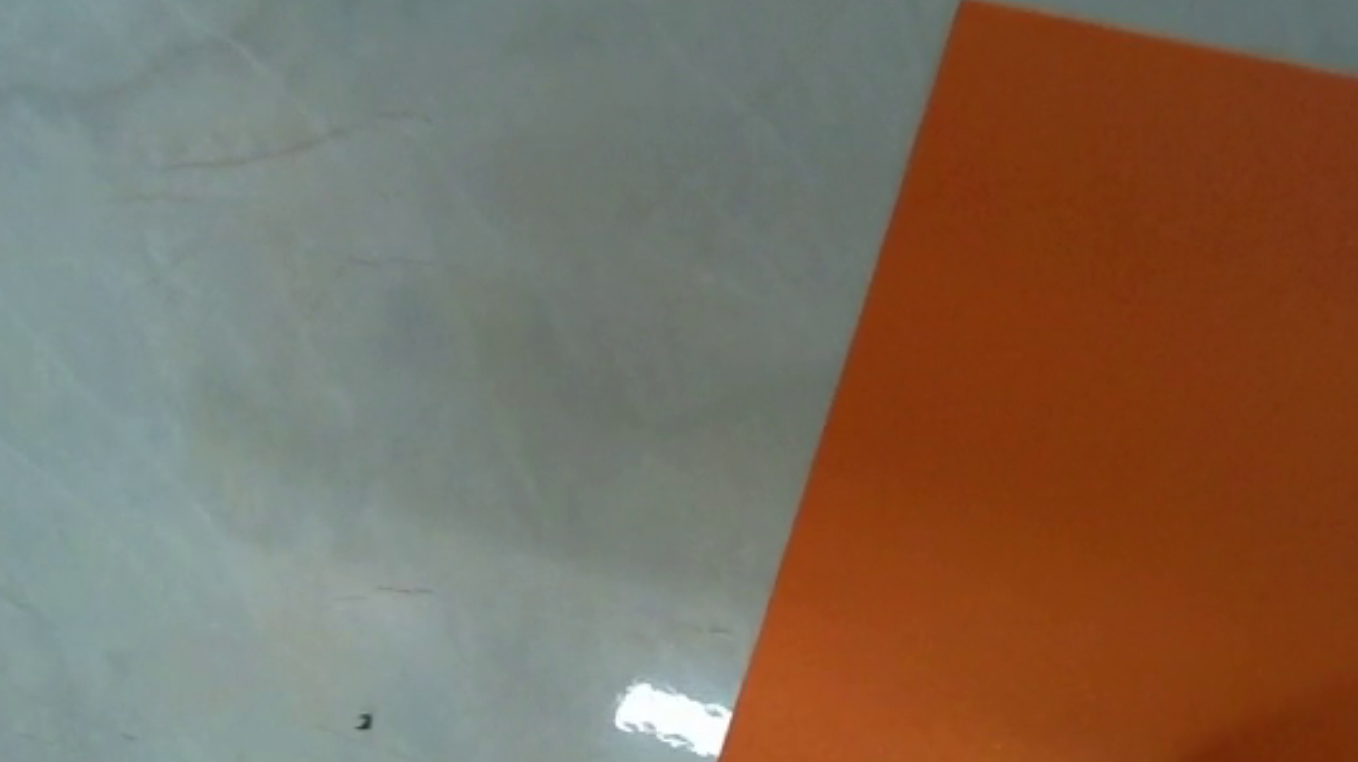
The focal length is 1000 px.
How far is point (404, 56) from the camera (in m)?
0.109
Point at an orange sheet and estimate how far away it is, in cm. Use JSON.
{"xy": [1113, 489], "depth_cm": 8.8}
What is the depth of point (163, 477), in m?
0.145
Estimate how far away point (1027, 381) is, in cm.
8.9
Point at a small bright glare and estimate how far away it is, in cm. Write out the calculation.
Location: (672, 715)
Opposite edges: (618, 702), (722, 734)
Apparent size = √((722 − 618)² + (734 − 702)²) = 109 px
True size ≈ 1.3 cm
Distance from the camera = focal length × true size ÷ apparent size = 1000 × 1.3 ÷ 109 = 11.9 cm
